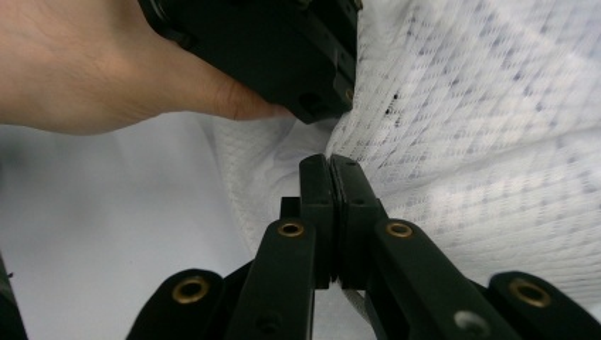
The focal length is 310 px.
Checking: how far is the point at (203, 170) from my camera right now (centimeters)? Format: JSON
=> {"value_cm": 22.0}
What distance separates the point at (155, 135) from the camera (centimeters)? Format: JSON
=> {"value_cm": 22.6}
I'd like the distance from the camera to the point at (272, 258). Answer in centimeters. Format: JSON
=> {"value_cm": 6.2}
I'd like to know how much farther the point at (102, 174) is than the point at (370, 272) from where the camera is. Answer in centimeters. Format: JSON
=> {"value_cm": 13.4}
